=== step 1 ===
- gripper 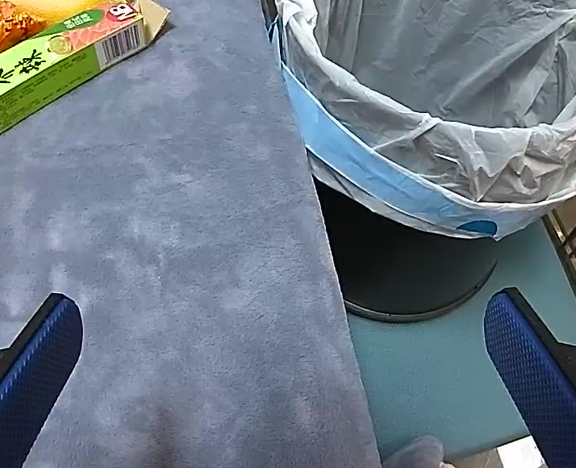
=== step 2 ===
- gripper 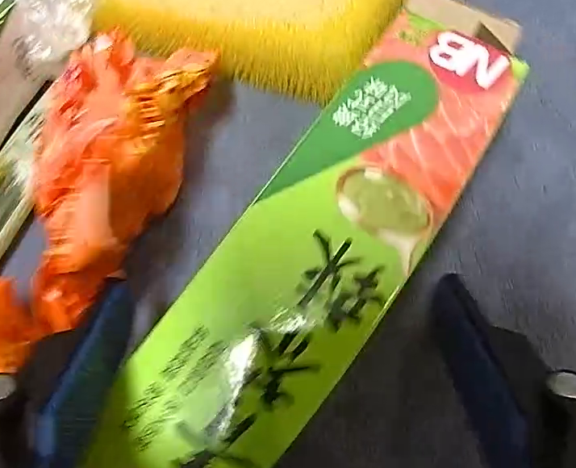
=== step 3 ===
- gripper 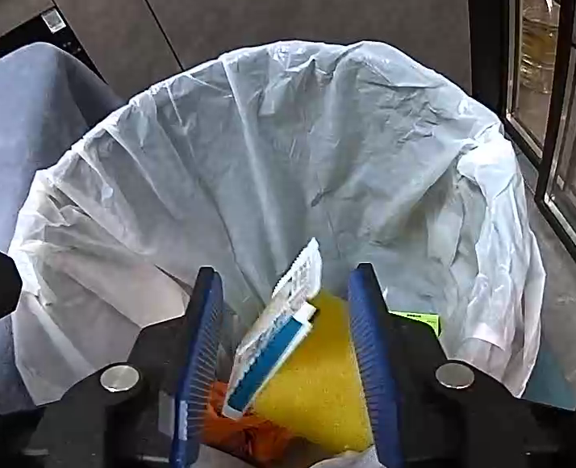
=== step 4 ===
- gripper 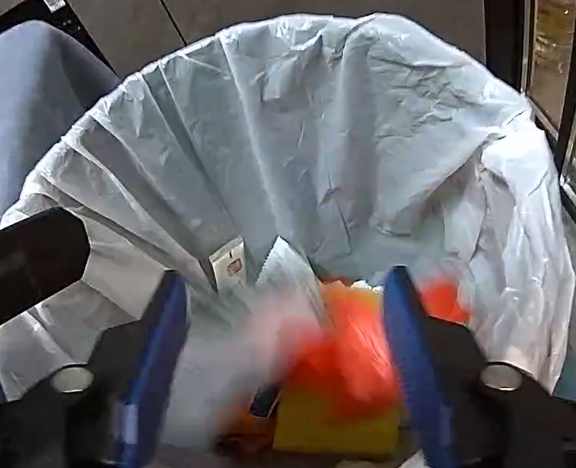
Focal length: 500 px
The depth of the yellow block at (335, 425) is 29.9 centimetres.
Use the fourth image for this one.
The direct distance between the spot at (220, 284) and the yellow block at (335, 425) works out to 13.8 centimetres.
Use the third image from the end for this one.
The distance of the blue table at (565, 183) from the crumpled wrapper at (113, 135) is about 12.4 centimetres.
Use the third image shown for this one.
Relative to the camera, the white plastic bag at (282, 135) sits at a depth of 31.8 centimetres.
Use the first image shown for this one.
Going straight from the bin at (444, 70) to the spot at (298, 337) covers 37.2 centimetres.
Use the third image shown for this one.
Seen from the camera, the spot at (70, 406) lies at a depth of 7.3 centimetres.
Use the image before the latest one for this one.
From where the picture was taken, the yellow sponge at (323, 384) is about 29.2 centimetres away.
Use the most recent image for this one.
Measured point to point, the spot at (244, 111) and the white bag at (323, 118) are 4.7 centimetres apart.
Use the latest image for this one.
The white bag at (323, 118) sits 28.5 centimetres from the camera.
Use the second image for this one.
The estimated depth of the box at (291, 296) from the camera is 10.5 centimetres.
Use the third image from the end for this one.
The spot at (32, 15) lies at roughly 14.8 centimetres from the camera.
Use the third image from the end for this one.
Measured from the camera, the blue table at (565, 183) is 12.8 centimetres away.
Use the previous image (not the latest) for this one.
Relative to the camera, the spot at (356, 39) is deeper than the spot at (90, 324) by 52.2 centimetres.
